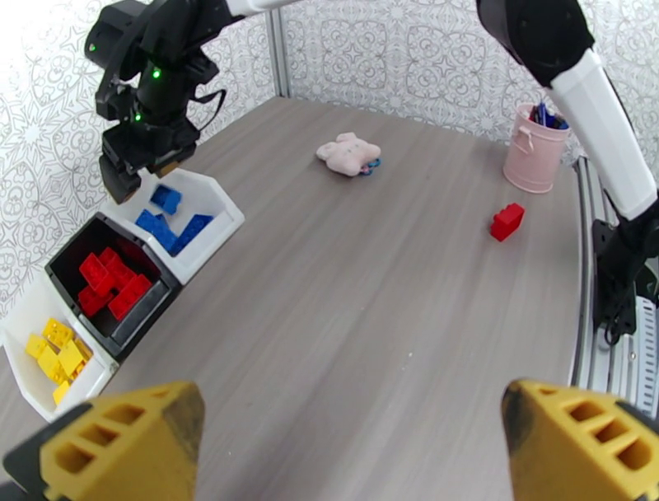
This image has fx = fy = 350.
> For someone facing the lens head-on, which arm, right or left, could reach the blue lego at <165, 197> without crossing their body?
right
> If a curtain were drawn across the photo starting from the right edge, would the blue lego at <165, 197> be hidden before the centre is?
no
